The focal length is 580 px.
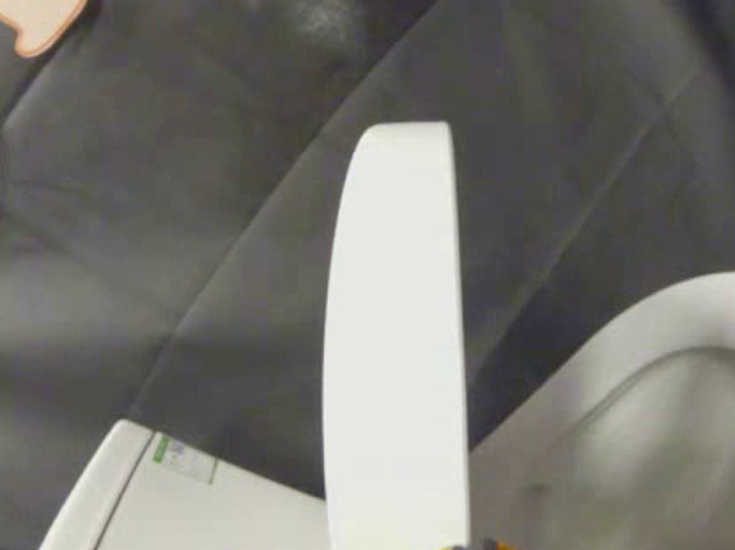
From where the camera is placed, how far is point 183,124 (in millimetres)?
647

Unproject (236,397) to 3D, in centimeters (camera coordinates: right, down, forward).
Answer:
(-16.8, 17.0, 70.0)

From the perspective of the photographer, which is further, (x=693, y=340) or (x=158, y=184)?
(x=158, y=184)

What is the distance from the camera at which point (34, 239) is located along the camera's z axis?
0.637 metres

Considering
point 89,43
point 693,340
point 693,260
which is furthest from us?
point 693,260

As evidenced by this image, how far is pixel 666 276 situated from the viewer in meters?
0.760

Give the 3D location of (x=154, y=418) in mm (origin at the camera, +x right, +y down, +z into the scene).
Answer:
(-278, 199, 687)

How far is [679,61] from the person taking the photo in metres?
0.724

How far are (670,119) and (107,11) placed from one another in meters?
0.782

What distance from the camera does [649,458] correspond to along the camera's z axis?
0.383 metres

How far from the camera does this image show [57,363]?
66.0 cm

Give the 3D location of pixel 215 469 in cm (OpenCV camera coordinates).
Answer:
(-15.4, 20.8, 51.8)

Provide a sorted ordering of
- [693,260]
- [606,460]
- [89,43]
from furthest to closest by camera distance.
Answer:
[693,260]
[89,43]
[606,460]

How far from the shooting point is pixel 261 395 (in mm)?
704

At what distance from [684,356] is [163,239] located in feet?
1.868

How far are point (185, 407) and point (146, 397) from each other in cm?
5.3

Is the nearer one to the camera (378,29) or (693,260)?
(378,29)

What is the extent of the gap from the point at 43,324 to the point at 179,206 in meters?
0.245

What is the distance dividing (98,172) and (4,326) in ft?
0.828

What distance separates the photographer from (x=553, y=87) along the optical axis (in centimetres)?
71.3

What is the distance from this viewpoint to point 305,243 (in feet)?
2.268

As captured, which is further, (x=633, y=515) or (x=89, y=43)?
(x=89, y=43)

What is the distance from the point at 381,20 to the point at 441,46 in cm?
8.7
